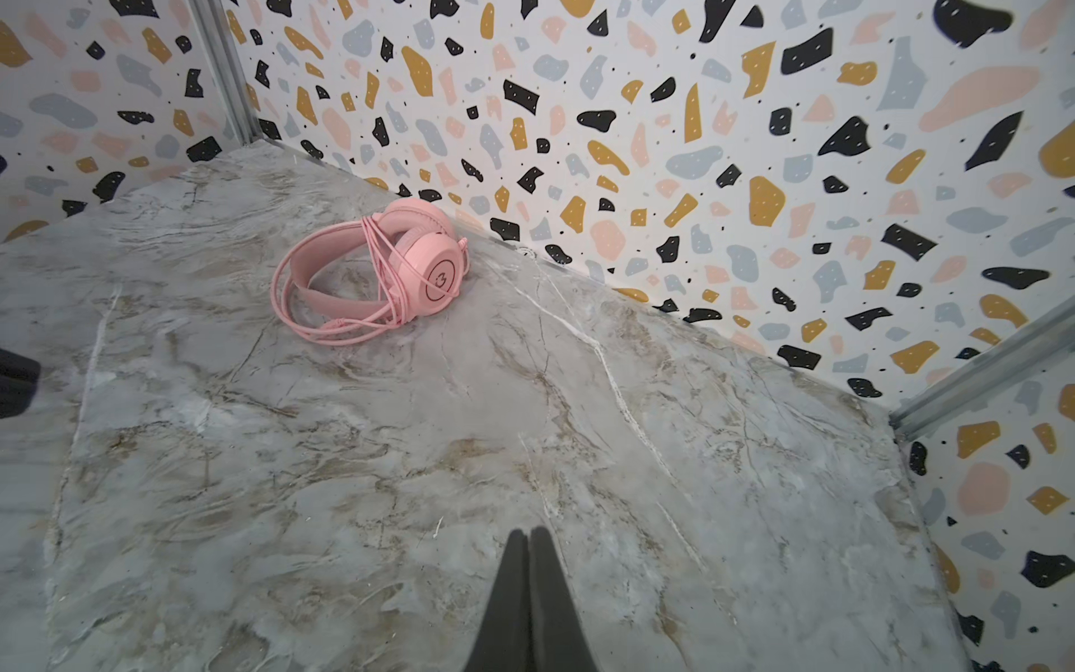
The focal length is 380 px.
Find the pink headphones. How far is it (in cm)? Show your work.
Location: (420, 264)
Edges: (275, 312), (460, 238)
Span in pixels = √((460 - 275)² + (312 - 238)²) = 199 px
True span ≈ 23.4 cm
Depth = focal length · true span / span in pixels = 380 · 23.4 / 199 = 44.7 cm
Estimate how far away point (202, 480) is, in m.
0.330
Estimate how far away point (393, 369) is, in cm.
43.7
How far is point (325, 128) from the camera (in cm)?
66.7
